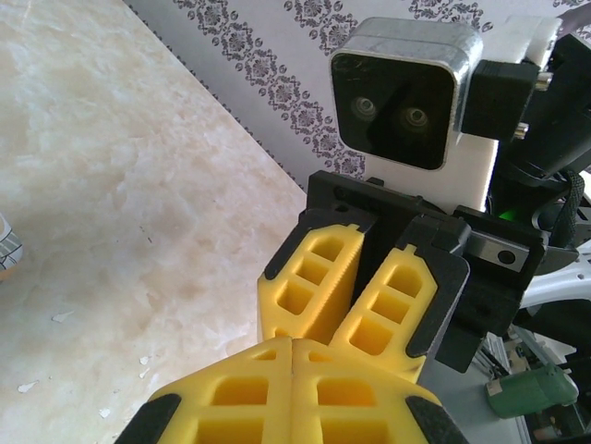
Operator: What's the camera depth reading for the spot at pixel (127, 355)?
Robot: roughly 29.2 cm
Operator: Depth order question: does the spot at pixel (356, 230) come after the spot at pixel (56, 421) going away from the camera?
Robot: no
Operator: Which is farther away in this picture, the spot at pixel (242, 104) or the spot at pixel (75, 143)?
Robot: the spot at pixel (242, 104)
Operator: Measure the straight-line distance from the spot at pixel (561, 114) to the spot at pixel (570, 220).
Robot: roughly 8.9 cm
Operator: At what distance from the camera does the spot at pixel (570, 220) appear?
Robot: roughly 21.7 cm
Operator: i need the depth for the spot at pixel (561, 114)
Robot: roughly 15.9 cm
